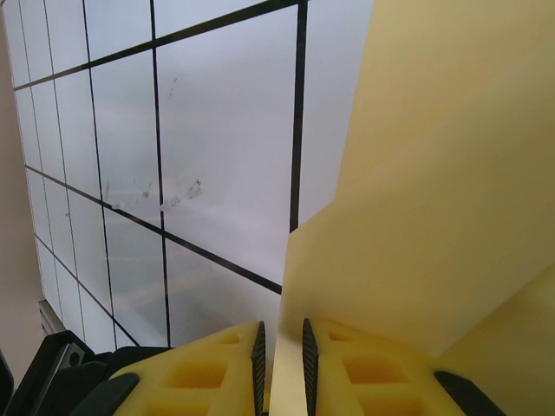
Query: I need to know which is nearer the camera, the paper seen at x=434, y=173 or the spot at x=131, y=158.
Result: paper seen at x=434, y=173
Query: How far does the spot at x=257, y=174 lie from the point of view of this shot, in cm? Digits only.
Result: 13.1
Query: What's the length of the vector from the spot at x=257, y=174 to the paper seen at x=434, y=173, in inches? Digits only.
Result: 2.7
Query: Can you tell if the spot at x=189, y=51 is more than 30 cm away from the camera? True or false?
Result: false
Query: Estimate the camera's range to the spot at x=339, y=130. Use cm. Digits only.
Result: 10.2
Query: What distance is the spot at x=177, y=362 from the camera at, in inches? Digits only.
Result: 2.7
